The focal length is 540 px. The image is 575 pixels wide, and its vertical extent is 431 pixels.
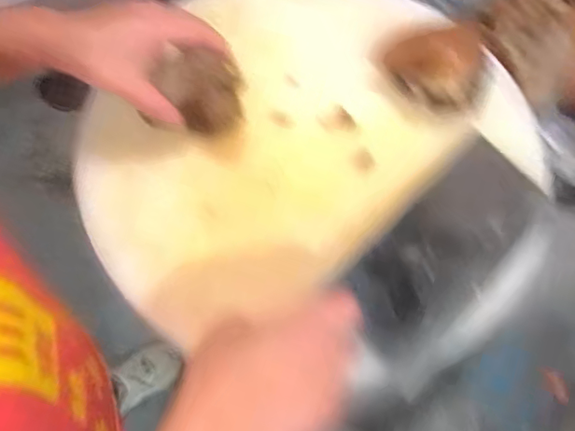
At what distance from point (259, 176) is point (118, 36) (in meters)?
0.150

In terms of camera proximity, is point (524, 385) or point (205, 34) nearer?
point (205, 34)

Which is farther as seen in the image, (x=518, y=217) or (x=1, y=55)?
(x=518, y=217)

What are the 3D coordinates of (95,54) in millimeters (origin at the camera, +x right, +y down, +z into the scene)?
(-138, -116, 376)

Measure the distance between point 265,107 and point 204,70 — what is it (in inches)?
2.68

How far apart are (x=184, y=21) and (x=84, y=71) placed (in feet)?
0.273

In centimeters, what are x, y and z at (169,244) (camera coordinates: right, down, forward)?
(-9.0, 2.2, 40.0)

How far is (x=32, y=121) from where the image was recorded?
1.432m

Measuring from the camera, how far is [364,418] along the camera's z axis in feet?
1.436

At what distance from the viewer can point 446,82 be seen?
439 mm

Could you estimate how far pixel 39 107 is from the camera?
1.432 metres

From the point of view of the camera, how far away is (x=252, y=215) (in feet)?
1.360

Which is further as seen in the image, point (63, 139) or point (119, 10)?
point (63, 139)

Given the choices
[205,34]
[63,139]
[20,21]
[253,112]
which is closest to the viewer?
[20,21]

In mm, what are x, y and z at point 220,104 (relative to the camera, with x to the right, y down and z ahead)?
(-52, -85, 408)

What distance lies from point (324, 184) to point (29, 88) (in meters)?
1.244

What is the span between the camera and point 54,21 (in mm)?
361

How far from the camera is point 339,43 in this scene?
49.2cm

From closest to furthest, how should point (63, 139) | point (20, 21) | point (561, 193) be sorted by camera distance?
point (20, 21), point (561, 193), point (63, 139)

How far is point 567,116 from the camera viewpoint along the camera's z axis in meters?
0.575

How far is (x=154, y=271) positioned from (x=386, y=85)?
25.2 centimetres

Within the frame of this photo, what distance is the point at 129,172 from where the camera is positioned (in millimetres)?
421

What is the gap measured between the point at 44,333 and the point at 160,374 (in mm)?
922
